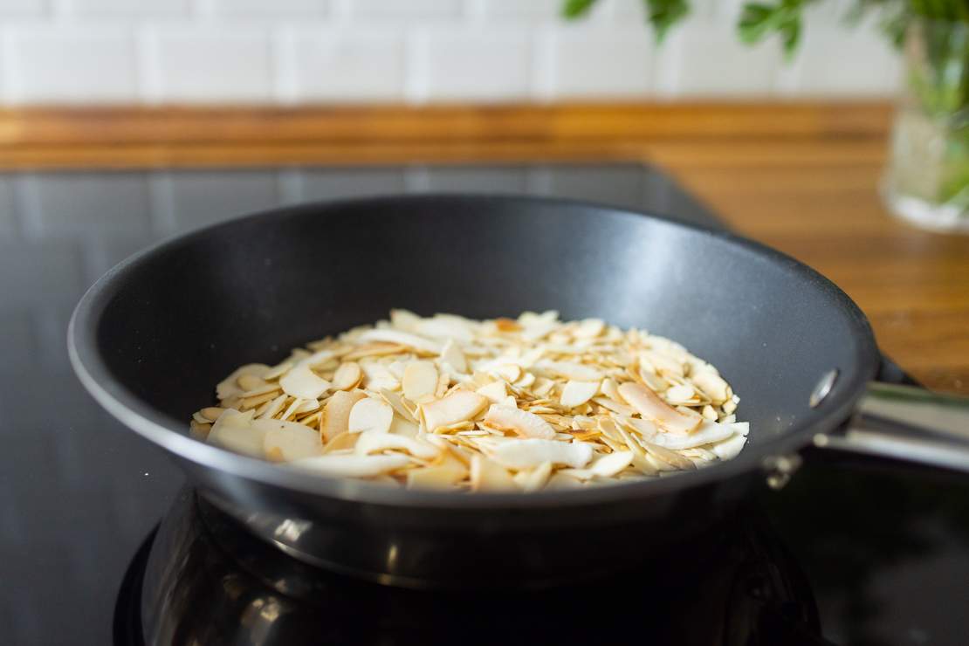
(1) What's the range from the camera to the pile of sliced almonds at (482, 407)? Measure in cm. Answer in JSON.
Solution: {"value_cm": 51.3}
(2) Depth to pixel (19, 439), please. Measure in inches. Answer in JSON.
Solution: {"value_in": 21.3}
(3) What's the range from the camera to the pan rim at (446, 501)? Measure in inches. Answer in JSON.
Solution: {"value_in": 15.8}
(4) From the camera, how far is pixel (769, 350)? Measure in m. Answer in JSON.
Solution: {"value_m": 0.534}
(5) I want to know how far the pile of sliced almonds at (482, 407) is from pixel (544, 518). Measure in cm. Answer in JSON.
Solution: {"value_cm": 11.1}
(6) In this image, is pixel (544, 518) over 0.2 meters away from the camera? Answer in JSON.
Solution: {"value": true}
